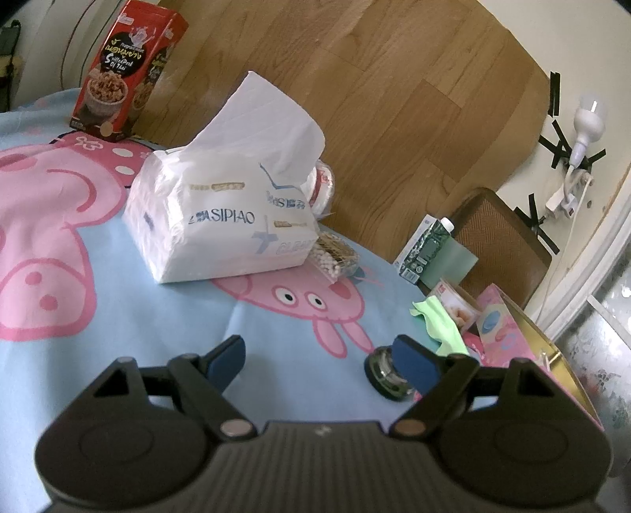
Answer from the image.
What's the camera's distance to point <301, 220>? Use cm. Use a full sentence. The depth of point <301, 220> is 26.1 centimeters.
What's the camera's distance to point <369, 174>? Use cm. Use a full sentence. The depth of point <369, 174> is 49.8 centimeters.
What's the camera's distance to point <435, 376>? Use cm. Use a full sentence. The depth of point <435, 376> is 10.2 centimeters.
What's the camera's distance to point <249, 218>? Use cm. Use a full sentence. The depth of point <249, 218> is 19.5 centimeters.
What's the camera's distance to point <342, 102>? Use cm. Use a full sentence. The depth of point <342, 102> is 43.2 centimeters.
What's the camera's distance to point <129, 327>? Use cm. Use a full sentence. The depth of point <129, 327> is 13.0 centimeters.
